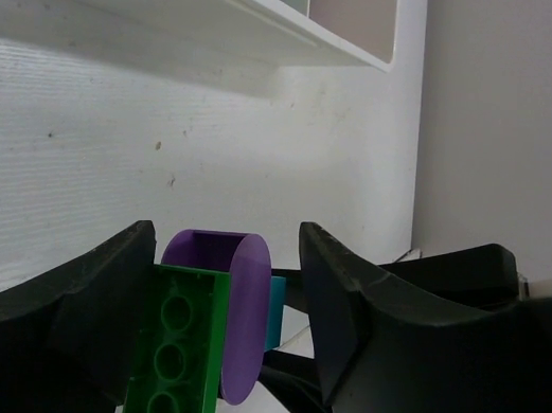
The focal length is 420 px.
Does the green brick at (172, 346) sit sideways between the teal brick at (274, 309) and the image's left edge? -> yes
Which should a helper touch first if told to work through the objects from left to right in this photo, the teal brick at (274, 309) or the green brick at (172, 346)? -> the green brick
